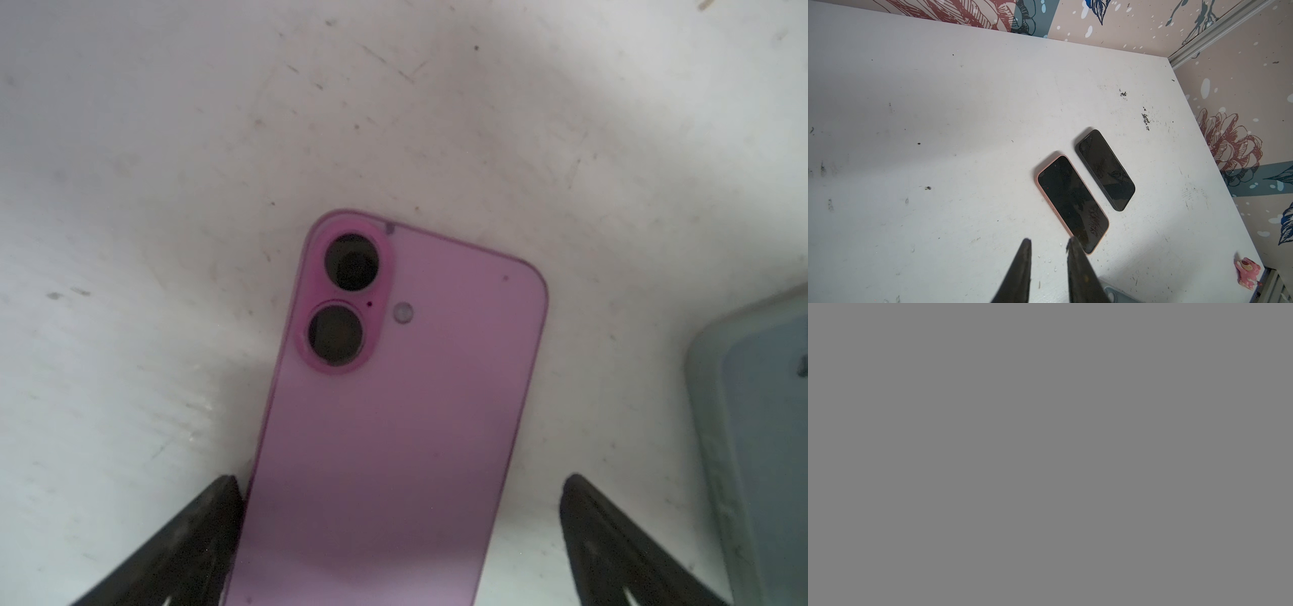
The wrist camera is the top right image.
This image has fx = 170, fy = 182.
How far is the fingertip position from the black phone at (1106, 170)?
Roughly 26.8 centimetres.
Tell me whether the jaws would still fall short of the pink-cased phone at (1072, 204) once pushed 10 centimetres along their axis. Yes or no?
Yes.
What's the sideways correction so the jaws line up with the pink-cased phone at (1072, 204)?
It's 4.2 centimetres right.
